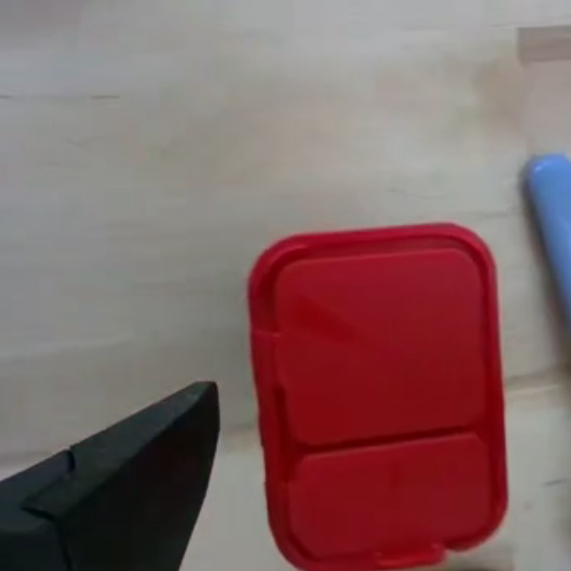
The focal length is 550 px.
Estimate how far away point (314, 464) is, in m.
0.101
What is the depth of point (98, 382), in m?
0.172
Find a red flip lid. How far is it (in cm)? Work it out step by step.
Location: (378, 395)
Endpoints: (366, 228), (392, 570)
Size in the image = √((392 - 366)² + (570 - 228)²) = 343 px
Physical size ≈ 6.6 cm
Distance from the camera = focal length · physical size / size in the image = 550 · 6.6 / 343 = 10.6 cm
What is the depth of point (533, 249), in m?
0.189
